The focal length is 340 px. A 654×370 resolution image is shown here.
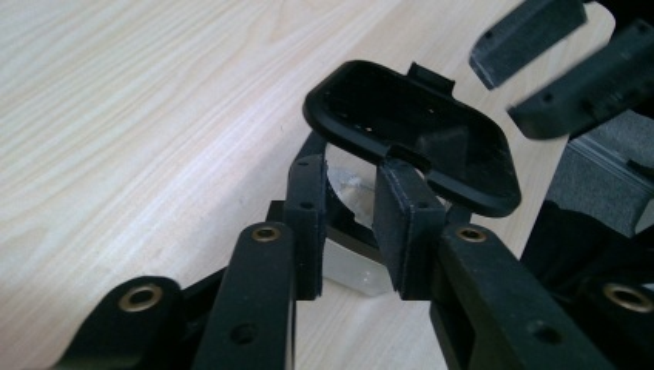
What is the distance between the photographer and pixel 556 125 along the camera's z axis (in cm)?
10.7

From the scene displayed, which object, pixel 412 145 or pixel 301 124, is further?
pixel 301 124

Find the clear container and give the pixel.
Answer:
(350, 270)

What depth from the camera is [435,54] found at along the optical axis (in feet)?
0.969

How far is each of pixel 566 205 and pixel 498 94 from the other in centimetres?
94.2

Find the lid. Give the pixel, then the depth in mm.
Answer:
(417, 130), 137 mm

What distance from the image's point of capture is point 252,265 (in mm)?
65

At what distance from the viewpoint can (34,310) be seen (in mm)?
169

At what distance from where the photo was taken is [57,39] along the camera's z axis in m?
0.245

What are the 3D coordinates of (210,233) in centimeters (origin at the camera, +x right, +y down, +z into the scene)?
(-6.9, 2.9, 19.9)

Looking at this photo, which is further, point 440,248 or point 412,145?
point 412,145

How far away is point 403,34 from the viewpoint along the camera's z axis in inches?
11.85

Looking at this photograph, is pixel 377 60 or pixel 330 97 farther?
pixel 377 60

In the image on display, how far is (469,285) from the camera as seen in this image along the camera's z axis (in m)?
0.061

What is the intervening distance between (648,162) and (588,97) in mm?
1437

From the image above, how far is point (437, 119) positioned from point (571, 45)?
291mm

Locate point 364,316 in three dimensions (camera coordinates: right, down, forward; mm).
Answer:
(21, 75, 191)

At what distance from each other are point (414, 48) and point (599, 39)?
0.687 feet

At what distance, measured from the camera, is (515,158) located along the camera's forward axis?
10.15 inches
